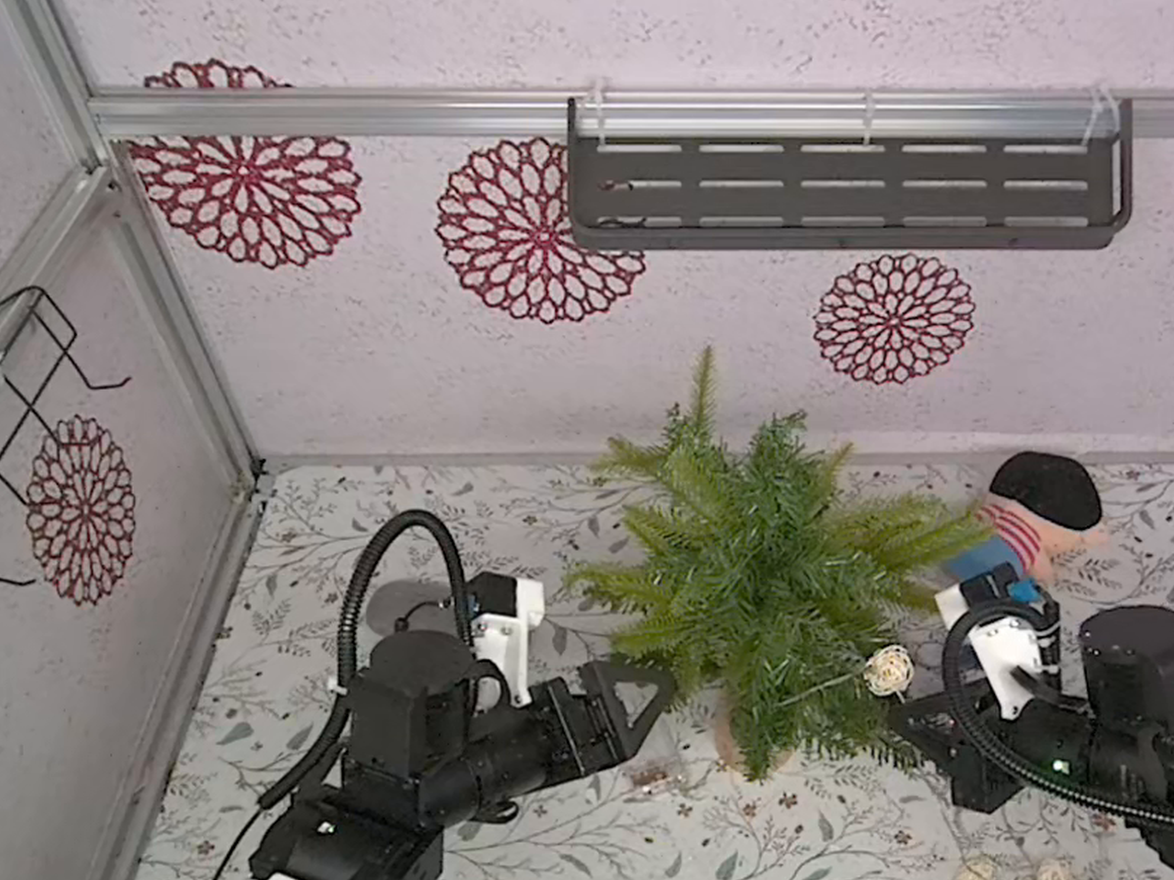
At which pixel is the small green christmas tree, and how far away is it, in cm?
(764, 583), 76.9 cm
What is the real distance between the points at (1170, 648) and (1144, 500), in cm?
68.6
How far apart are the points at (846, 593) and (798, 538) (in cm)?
5.6
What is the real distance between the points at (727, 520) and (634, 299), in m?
0.463
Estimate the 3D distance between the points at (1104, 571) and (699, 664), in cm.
57.2
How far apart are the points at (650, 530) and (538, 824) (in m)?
0.323
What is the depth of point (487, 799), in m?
0.662
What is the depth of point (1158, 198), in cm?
103.8
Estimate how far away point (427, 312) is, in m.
1.127
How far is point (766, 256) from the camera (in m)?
1.089
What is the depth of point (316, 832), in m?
0.582
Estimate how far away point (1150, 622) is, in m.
0.601
